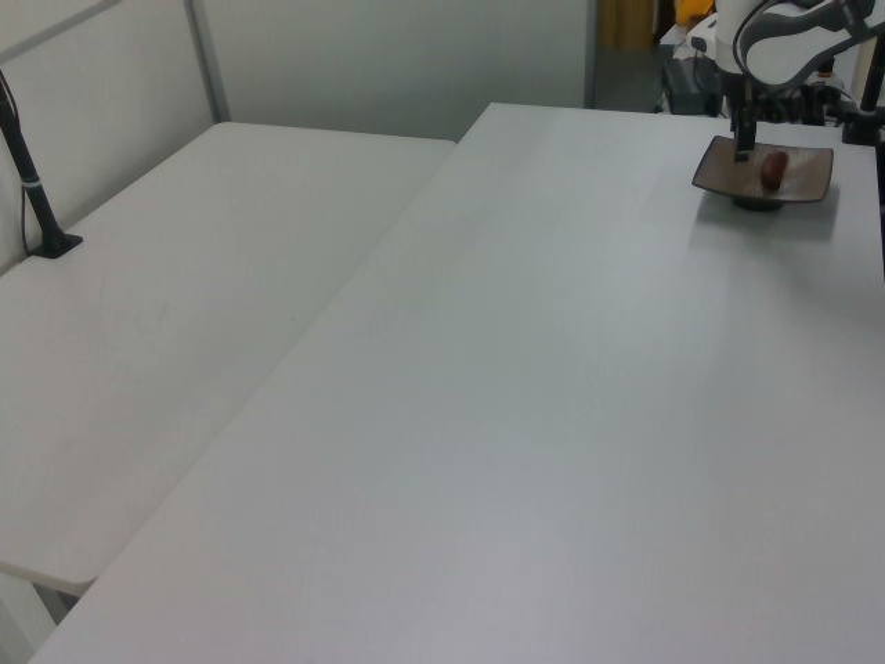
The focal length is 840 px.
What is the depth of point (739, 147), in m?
1.316
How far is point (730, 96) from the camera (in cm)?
127.8
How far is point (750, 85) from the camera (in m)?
1.251
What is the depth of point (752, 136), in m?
1.293
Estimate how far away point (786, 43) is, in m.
1.052
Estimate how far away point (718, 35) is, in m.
1.211
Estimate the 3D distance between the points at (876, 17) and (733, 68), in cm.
26.4
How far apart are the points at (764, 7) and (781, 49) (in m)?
0.118
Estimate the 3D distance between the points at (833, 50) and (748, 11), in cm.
15.8
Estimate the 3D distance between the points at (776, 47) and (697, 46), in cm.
22.4
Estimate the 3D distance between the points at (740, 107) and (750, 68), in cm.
18.7
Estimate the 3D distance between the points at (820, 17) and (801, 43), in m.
0.039
